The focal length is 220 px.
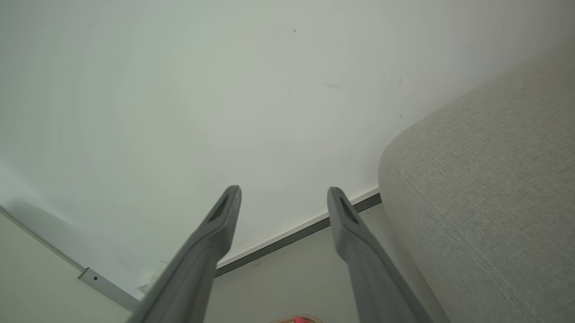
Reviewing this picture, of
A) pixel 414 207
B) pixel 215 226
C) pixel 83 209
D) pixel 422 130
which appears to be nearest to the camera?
pixel 215 226

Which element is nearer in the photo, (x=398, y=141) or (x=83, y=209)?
(x=398, y=141)

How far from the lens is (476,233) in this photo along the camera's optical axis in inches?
8.51

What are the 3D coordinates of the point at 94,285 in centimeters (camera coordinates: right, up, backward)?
(-70.1, -39.3, -77.8)

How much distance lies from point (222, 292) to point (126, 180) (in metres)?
0.555

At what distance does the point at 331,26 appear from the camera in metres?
0.516

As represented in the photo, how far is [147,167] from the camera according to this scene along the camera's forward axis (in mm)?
707

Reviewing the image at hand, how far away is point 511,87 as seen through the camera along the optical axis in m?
0.294

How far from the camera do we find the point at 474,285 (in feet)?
0.677

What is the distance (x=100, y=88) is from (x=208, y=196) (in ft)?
1.404

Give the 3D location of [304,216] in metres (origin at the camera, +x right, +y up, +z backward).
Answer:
(0.069, -0.135, -0.807)

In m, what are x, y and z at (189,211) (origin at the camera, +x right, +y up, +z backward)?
(-0.347, -0.117, -0.794)

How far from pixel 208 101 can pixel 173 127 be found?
0.445 ft

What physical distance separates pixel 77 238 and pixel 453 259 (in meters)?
1.226

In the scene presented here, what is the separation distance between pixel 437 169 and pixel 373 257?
28.7 cm

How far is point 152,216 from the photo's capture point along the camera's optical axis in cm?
80.4

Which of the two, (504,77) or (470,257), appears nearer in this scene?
(470,257)

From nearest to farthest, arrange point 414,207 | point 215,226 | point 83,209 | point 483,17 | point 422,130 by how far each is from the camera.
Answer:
point 215,226, point 414,207, point 422,130, point 483,17, point 83,209

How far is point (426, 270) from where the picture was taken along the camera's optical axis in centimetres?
30.5

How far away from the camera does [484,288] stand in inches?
7.69

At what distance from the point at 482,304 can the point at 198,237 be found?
0.878ft

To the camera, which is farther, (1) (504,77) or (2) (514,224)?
(1) (504,77)

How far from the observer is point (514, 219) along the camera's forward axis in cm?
19.3
